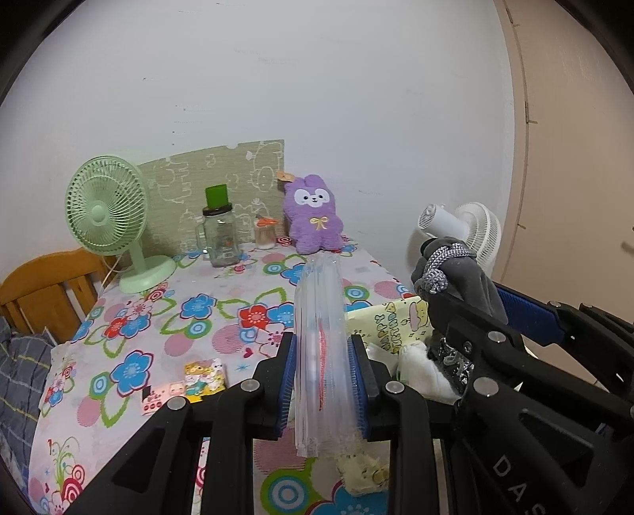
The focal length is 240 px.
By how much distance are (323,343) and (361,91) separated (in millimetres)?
742

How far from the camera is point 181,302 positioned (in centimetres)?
42.4

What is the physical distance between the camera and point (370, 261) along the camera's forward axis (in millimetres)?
552

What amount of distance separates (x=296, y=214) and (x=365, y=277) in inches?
9.20

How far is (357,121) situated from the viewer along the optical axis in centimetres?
60.4

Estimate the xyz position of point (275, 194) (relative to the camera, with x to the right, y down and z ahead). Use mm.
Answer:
(-122, -231, 647)

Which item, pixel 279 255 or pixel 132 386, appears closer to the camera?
pixel 132 386

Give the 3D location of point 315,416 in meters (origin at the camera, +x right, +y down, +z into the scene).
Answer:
(-0.002, 0.056, 0.086)

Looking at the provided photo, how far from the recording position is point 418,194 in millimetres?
777

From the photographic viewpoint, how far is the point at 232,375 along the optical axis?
28.4cm

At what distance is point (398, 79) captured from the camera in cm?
55.6

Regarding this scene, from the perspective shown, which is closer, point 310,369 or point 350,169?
point 310,369

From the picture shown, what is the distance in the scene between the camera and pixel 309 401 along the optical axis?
0.091 metres

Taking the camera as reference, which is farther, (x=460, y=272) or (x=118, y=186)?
(x=118, y=186)

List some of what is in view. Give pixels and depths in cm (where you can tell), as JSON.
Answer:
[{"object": "flowered table", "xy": [158, 317], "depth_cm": 38.4}, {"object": "green lid", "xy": [216, 197], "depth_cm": 48.4}, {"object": "wooden chair", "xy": [43, 288]}, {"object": "green desk fan", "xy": [106, 214]}, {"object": "clear plastic bag", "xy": [319, 317]}]

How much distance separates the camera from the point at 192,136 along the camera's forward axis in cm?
49.6

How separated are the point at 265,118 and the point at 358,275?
47.5 cm

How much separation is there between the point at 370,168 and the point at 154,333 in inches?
27.82
